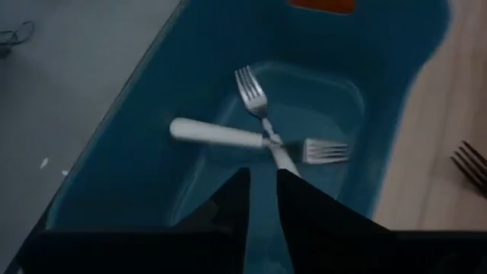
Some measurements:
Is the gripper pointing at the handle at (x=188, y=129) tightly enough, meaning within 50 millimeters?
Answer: No
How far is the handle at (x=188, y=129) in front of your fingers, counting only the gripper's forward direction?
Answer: 12.2 centimeters
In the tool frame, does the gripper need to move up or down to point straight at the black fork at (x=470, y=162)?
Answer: Down
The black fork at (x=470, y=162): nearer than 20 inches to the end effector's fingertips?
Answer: Yes
